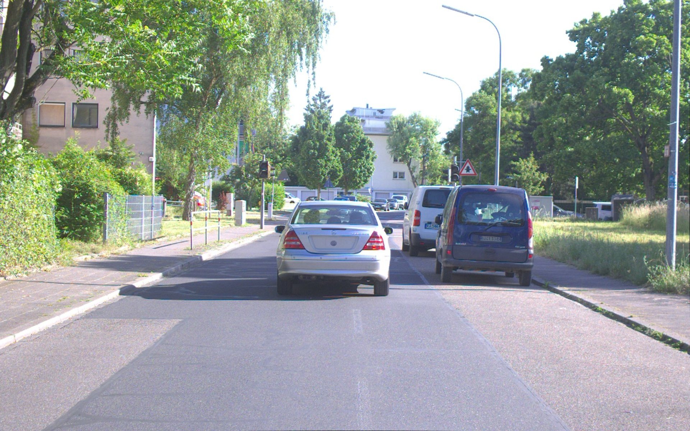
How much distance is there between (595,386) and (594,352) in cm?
229

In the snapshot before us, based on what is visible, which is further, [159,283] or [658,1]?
[658,1]

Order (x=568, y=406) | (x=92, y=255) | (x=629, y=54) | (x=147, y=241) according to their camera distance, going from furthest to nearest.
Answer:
(x=629, y=54) > (x=147, y=241) > (x=92, y=255) > (x=568, y=406)

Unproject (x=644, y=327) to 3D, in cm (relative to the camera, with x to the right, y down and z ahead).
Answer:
(376, 143, 1535)

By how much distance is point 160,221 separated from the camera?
3464 centimetres

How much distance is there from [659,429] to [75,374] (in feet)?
15.5

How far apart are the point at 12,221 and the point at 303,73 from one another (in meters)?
35.1

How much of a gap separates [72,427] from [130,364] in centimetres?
293

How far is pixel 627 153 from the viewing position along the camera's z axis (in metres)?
64.8

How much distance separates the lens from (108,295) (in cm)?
1748

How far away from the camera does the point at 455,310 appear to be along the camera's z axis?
1674 cm

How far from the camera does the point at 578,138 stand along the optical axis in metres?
67.3

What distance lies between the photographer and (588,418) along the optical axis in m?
8.74

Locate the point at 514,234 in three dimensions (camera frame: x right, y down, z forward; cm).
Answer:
(301, 41, 2151)

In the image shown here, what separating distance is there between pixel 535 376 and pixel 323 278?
6.96m

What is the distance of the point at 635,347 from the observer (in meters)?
13.0

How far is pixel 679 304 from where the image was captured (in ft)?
59.4

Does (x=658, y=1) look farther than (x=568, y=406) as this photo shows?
Yes

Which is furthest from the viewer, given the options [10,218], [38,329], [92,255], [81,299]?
[92,255]

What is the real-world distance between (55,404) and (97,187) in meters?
20.1

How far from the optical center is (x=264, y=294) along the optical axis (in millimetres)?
18387

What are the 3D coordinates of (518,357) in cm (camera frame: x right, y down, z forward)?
(170, 141, 1190)

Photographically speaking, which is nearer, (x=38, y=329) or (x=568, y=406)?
(x=568, y=406)
